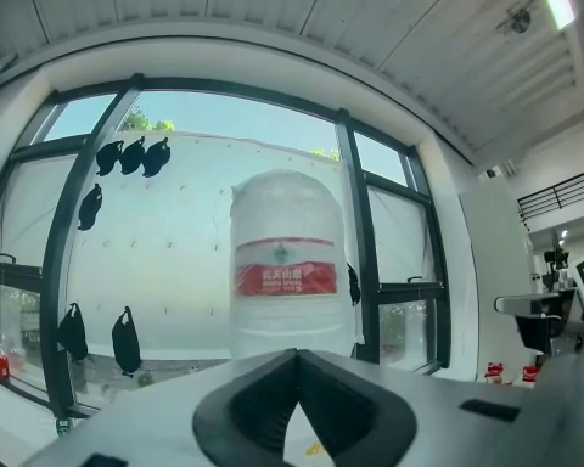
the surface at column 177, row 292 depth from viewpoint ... 30.1 inches.
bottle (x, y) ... column 286, row 260
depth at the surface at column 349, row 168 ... 51.3 inches.
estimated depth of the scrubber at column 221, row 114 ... Not in view.
